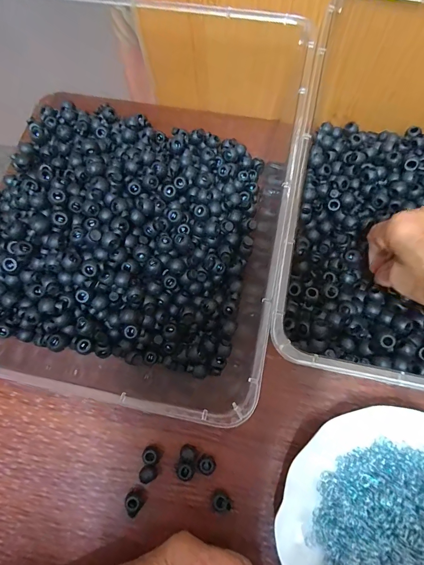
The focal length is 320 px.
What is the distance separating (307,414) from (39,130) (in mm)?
396

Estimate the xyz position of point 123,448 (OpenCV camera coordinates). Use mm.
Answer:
(-83, 156, 299)

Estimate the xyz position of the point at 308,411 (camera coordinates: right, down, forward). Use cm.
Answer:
(9.1, 12.2, 30.1)

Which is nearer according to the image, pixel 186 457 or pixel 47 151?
pixel 186 457

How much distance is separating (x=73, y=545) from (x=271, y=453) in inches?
7.27

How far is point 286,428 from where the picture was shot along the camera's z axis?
0.982ft

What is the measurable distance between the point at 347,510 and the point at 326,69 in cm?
40.2

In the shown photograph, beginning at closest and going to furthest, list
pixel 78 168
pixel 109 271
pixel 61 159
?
pixel 109 271 < pixel 78 168 < pixel 61 159

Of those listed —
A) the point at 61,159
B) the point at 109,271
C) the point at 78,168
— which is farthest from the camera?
the point at 61,159

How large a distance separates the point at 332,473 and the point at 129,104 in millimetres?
445

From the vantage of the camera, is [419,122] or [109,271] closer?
[109,271]

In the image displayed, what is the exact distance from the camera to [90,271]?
0.266 metres

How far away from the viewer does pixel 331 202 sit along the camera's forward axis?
324mm

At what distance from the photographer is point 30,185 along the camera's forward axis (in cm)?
29.2

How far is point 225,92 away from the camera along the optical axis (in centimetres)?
37.9

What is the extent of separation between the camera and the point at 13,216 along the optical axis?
0.290 m

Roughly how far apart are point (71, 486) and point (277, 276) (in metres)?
0.270

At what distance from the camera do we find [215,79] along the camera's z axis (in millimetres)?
365

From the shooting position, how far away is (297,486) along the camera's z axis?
26.6 cm

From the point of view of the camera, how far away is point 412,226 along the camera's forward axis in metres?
0.227

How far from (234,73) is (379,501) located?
17.01 inches

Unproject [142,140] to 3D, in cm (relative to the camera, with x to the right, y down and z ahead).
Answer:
(-7.2, -14.7, 33.1)

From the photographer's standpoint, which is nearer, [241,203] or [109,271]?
[109,271]
